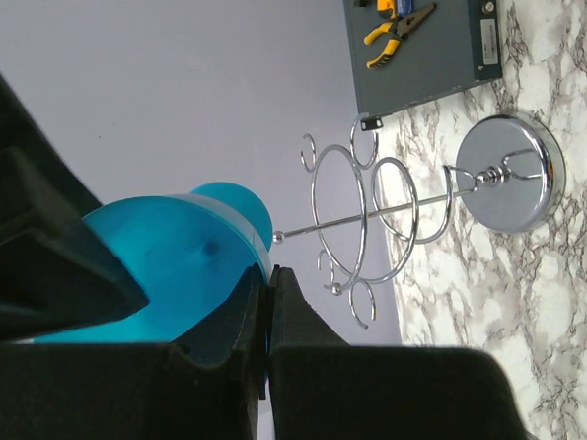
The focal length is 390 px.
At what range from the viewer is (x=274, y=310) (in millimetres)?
98

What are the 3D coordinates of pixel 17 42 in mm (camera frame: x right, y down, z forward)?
(-424, -271, 587)

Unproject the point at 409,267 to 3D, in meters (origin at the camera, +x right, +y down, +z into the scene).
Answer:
(0.222, 0.091, 0.737)

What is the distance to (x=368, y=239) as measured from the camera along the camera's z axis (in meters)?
0.797

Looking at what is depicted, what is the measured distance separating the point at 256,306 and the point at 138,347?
6.8 centimetres

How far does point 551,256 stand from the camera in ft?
1.461

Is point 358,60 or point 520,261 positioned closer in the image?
point 520,261

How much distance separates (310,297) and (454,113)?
42.5 cm

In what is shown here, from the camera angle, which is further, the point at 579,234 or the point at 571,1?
the point at 579,234

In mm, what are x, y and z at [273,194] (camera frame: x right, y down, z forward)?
(-37, -47, 730)

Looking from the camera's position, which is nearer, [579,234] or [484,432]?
[484,432]

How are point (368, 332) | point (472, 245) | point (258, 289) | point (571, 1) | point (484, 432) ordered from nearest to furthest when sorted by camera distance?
point (484, 432) < point (258, 289) < point (571, 1) < point (472, 245) < point (368, 332)

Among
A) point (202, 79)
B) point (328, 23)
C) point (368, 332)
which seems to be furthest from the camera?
point (368, 332)

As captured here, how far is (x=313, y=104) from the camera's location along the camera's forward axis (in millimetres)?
732

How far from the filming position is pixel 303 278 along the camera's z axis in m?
0.763

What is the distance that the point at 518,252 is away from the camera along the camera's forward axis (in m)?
0.490

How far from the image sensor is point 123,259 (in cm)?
15.8

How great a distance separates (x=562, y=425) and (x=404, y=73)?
509 millimetres

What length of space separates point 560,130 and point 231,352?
18.26 inches

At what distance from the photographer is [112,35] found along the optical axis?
2.047 ft

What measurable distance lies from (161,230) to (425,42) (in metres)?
0.484

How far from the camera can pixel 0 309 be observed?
0.098 meters

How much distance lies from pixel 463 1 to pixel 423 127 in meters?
0.202
